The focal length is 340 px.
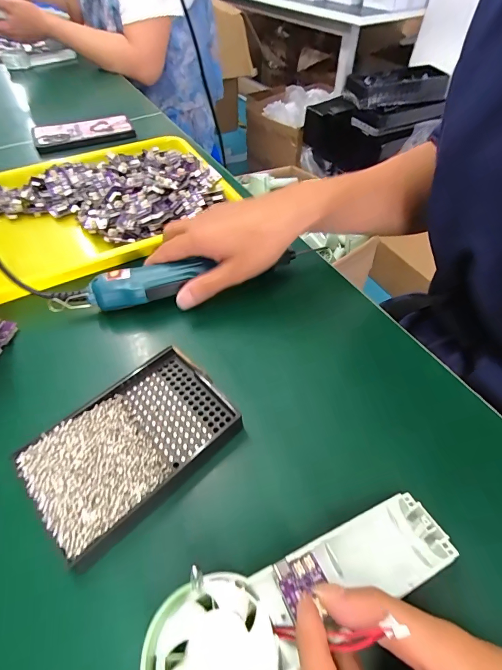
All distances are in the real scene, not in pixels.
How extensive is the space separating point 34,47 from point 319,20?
0.834m

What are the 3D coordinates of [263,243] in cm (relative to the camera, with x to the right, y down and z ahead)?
(1.0, -7.9, 29.3)

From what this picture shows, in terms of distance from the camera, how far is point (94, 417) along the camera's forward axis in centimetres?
25.1

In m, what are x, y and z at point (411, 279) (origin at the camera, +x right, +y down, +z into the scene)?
(0.704, -0.243, 1.476)

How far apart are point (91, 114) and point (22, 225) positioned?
0.607 meters

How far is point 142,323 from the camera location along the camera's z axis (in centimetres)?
34.6

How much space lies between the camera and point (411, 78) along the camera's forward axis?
1.100 meters

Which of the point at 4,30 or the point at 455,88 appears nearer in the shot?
the point at 455,88

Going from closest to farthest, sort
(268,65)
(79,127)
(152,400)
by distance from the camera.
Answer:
(152,400), (79,127), (268,65)

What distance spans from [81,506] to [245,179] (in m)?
0.973

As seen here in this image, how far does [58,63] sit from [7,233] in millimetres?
643

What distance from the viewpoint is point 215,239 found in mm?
290

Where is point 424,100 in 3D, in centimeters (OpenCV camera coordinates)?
(55.6, -75.1, 107.8)

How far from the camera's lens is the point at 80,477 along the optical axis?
220 mm

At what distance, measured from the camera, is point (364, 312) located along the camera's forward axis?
0.355 meters

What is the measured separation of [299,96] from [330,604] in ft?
5.832

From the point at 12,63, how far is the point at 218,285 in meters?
0.967

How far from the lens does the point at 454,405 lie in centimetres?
31.8

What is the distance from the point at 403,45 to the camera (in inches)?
64.55

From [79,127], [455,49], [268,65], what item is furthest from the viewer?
[268,65]

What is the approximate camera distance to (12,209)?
0.427m

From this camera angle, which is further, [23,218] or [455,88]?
[23,218]

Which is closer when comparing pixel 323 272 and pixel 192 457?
pixel 192 457
